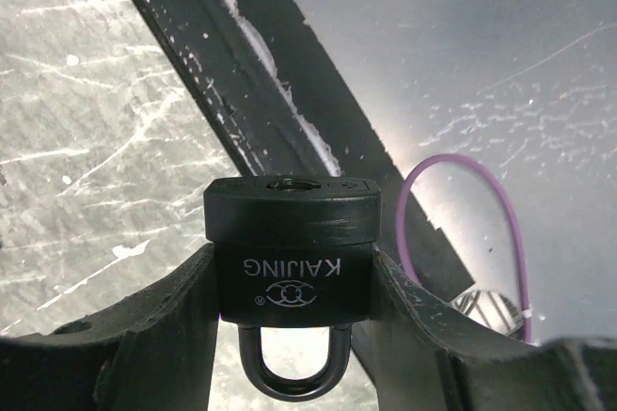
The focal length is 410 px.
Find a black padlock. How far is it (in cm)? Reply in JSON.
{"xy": [292, 227], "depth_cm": 12.5}
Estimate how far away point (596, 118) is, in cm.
40.1
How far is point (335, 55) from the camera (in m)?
0.375
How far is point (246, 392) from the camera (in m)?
0.379
